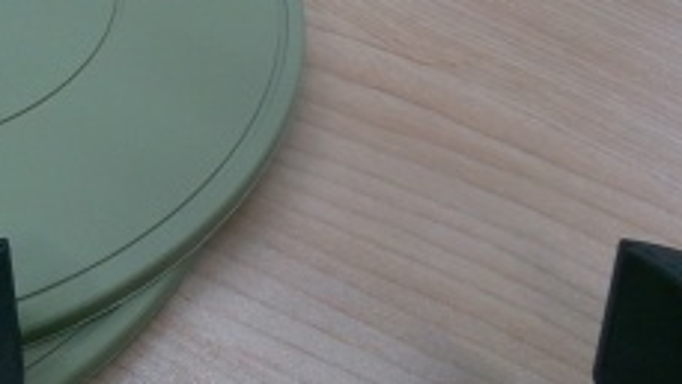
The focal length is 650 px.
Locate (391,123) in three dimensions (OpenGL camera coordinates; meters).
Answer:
(0.011, 0.015, -0.150)

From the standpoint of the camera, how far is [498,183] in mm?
147

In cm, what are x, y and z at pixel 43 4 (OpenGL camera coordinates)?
(-5.5, 3.5, -11.6)

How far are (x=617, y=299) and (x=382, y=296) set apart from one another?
0.045 metres

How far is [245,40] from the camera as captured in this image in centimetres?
12.4

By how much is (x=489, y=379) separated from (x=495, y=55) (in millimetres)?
84

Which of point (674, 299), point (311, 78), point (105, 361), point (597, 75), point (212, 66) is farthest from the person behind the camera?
point (597, 75)

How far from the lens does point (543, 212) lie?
146 millimetres

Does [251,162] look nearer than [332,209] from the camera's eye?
Yes

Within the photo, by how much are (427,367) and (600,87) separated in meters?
0.090

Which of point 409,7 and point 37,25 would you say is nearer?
point 37,25

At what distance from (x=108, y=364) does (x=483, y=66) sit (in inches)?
4.44

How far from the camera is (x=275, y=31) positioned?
125 mm

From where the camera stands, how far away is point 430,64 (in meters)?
0.163

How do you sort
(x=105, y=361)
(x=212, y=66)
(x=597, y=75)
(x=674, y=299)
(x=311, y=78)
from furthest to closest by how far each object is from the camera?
(x=597, y=75), (x=311, y=78), (x=212, y=66), (x=105, y=361), (x=674, y=299)

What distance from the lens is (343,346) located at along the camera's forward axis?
11.9 cm

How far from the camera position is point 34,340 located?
0.092 metres

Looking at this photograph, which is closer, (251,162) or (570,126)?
(251,162)

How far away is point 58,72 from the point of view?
4.13 inches

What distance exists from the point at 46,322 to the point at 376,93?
92mm

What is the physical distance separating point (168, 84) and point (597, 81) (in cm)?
10.8

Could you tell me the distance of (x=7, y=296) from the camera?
0.076 meters

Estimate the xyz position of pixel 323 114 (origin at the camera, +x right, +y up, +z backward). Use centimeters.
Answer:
(-0.5, 1.7, -14.8)
